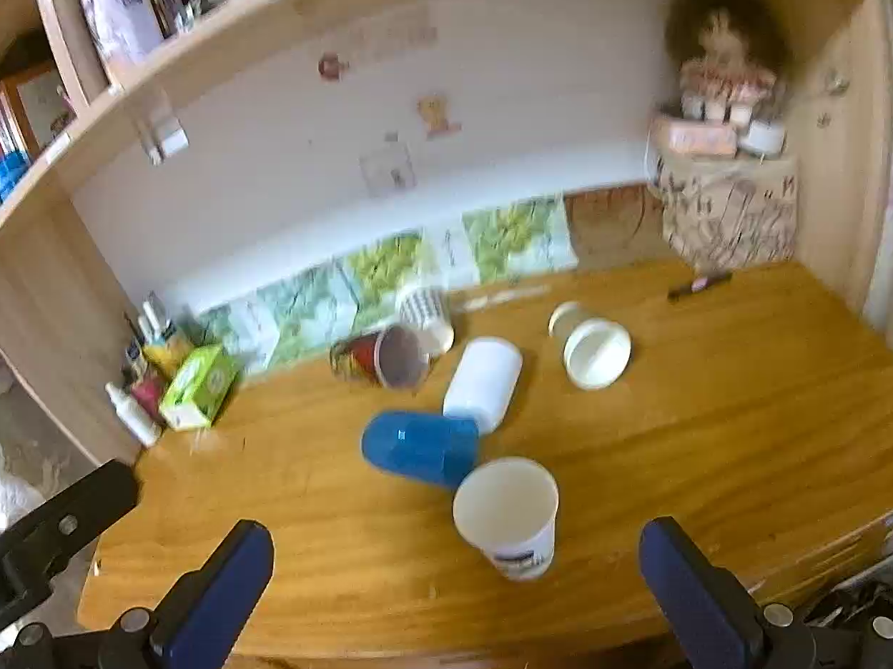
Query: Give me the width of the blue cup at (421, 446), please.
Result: 6.1 centimetres
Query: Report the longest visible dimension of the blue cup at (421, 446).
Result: 11.0 centimetres
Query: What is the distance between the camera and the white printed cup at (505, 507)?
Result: 28.8 centimetres
